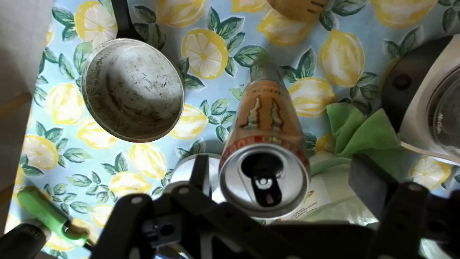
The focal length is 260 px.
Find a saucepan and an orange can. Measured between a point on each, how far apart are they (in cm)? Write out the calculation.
Saucepan: at (131, 78), depth: about 45.5 cm
Orange can: at (264, 166), depth: about 17.2 cm
Offset in the image plane: about 22.5 cm
Depth offset = 45.5 - 17.2 = 28.3 cm
Distance = sqrt(offset in the image plane^2 + depth offset^2) = sqrt(22.5^2 + 28.3^2) = 36.2 cm
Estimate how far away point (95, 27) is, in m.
0.430
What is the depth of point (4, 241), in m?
0.545
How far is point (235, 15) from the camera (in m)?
0.404
